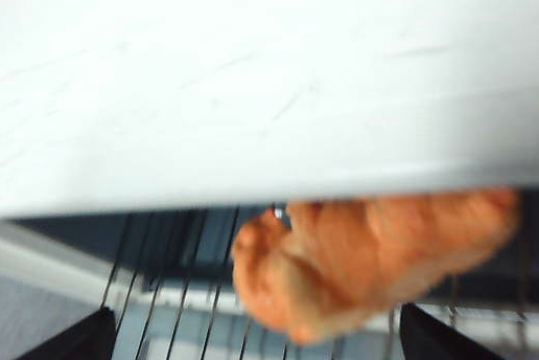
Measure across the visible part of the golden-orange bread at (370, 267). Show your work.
Real size ~ 9.1 cm
Opposite edges: (233, 277), (485, 260)
Size in the image = sqrt((485 - 233)**2 + (277 - 260)**2) = 253 px
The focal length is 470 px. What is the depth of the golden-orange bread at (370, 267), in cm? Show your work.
Depth = focal length * real size / size in the image = 470 * 9.1 / 253 = 16.9 cm
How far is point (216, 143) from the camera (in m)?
0.093
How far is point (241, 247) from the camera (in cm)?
18.8
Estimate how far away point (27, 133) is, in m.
0.147
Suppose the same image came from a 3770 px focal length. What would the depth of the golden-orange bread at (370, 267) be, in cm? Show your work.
Depth = focal length * real size / size in the image = 3770 * 9.1 / 253 = 135.6 cm
